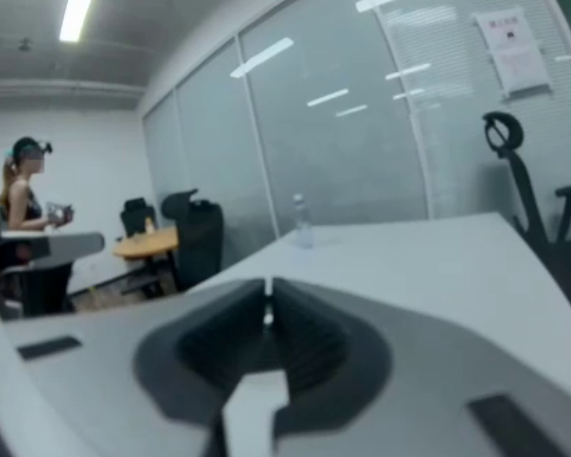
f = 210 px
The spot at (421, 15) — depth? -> Approx. 0.68 metres.
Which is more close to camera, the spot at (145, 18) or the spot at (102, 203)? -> The spot at (145, 18).
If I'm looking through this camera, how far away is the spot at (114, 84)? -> Approx. 1.93 metres.
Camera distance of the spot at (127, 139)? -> Approx. 2.51 metres.
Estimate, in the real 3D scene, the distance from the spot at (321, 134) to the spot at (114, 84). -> Approx. 3.11 metres.
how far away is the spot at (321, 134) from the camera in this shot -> Approx. 1.27 metres.
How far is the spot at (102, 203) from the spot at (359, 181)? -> Approx. 3.28 metres.
